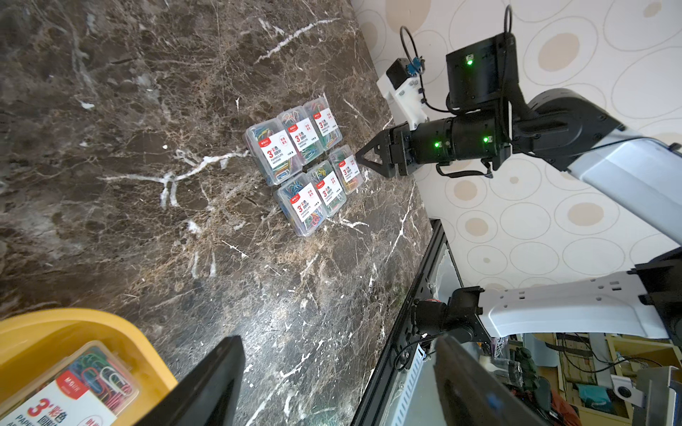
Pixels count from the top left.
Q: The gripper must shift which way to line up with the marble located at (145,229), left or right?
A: Left
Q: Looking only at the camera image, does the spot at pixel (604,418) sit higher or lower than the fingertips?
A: Lower
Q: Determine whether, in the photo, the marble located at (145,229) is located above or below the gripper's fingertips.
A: Above
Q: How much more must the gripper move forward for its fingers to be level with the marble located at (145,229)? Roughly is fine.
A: Roughly 0.12 m
